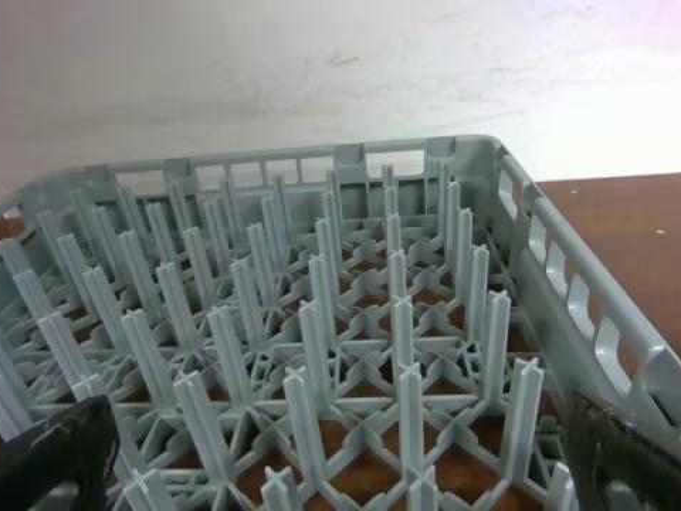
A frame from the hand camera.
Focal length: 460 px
[request] Distance of the point at (244, 243) from the lens? No need to be exact. Say it as you would aloud.
[reply] forty-nine centimetres
[request] Distance of the point at (546, 207) from the lens? No need to be exact. Say it as you would aloud.
[reply] thirty-two centimetres
[request] Distance of the point at (484, 166) from the lens? No need to be exact. Say it as you would aloud.
[reply] forty-six centimetres
